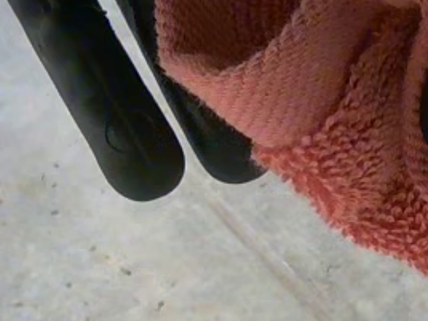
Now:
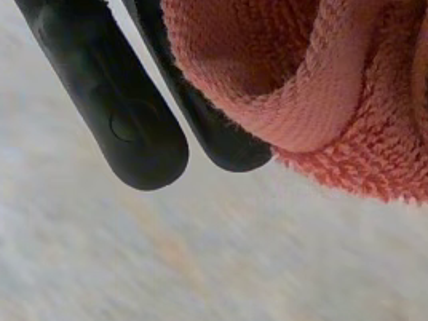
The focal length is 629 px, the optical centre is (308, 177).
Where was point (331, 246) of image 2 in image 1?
out of view
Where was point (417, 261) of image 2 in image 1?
out of view
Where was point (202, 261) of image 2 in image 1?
out of view
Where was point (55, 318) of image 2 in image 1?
out of view
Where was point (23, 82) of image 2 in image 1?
out of view
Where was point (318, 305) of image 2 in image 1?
out of view
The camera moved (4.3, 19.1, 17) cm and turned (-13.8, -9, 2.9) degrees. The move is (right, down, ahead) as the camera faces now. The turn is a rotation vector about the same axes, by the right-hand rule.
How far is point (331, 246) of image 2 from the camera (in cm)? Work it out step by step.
Same point in image 1: out of view, so can't triangulate
Depth by eye ≈ 51.8 cm
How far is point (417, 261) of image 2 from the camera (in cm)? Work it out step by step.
Same point in image 1: out of view, so can't triangulate
Depth by eye ≈ 50.3 cm
